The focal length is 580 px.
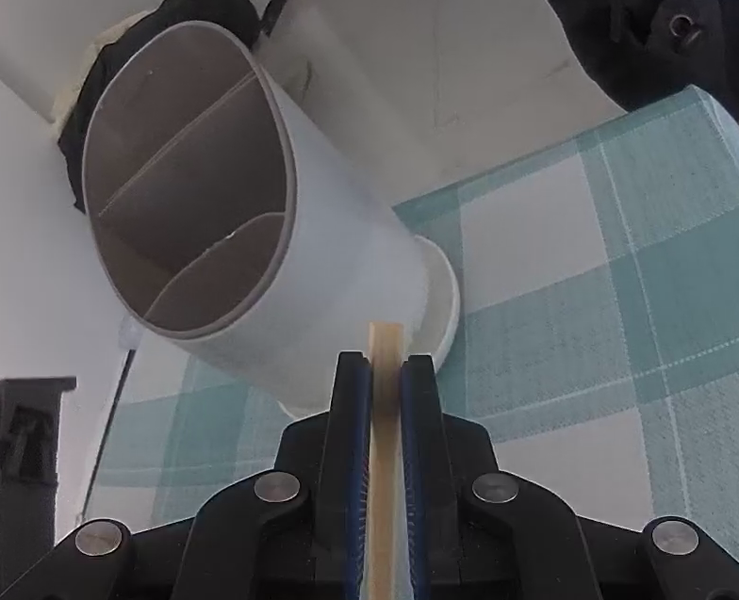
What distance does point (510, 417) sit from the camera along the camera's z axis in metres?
0.23

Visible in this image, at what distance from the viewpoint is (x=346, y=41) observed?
5.343 ft

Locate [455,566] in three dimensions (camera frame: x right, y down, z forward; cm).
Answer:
(1.1, 3.6, 7.1)

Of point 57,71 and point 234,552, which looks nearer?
point 234,552

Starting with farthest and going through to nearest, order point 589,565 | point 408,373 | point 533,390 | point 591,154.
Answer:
point 591,154 > point 533,390 > point 408,373 > point 589,565

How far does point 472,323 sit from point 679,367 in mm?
103

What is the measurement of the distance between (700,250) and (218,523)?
214mm

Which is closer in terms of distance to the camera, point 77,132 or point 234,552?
point 234,552

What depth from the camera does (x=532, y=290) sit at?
0.26 meters

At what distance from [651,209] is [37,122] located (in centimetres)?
129.9

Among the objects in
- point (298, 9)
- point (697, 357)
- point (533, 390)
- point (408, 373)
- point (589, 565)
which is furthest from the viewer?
point (298, 9)

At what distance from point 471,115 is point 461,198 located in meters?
0.81

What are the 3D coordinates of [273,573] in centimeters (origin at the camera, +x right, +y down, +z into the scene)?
(-1.3, 3.7, 7.1)

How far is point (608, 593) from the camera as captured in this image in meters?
0.07

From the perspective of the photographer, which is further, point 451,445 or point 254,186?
point 254,186

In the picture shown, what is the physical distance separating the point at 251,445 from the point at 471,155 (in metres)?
0.81

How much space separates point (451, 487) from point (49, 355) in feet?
3.87

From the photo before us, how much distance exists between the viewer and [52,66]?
1207 millimetres

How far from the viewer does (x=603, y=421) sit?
20.6cm

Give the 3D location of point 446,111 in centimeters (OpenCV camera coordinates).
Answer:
(15.6, -38.0, 112.7)

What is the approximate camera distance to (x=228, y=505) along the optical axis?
0.257 ft

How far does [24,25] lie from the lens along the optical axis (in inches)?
45.06

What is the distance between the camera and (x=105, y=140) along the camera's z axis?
0.815 ft
